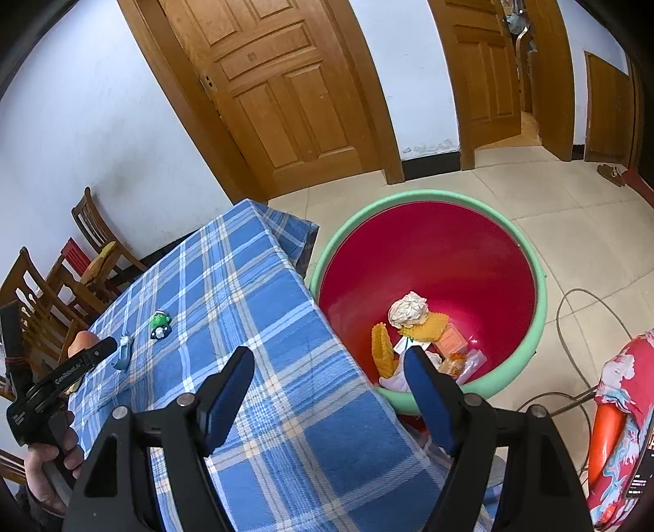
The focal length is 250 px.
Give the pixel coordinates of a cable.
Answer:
[559,331]

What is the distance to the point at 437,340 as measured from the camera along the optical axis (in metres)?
0.368

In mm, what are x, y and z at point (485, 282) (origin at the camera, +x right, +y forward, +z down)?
(217, 297, -3)

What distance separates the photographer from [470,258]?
0.970 feet

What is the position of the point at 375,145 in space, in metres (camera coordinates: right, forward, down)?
(0.281, 1.289, -0.810)

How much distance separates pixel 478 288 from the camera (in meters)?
0.322

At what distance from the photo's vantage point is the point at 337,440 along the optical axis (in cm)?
13.9

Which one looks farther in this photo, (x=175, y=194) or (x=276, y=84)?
(x=175, y=194)

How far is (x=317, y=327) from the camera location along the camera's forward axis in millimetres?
200

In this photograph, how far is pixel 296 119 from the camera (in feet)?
3.902

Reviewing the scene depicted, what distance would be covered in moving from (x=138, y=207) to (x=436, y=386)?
73.84 inches

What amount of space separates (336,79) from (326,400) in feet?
4.668

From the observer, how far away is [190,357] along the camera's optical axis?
0.224 m

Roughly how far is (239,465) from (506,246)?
32.2cm

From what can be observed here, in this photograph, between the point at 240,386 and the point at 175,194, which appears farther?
the point at 175,194

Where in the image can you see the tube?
(122, 352)

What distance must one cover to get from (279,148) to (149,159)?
0.807 m

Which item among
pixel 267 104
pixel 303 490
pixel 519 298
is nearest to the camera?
pixel 303 490

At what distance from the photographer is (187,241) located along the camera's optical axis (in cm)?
40.6
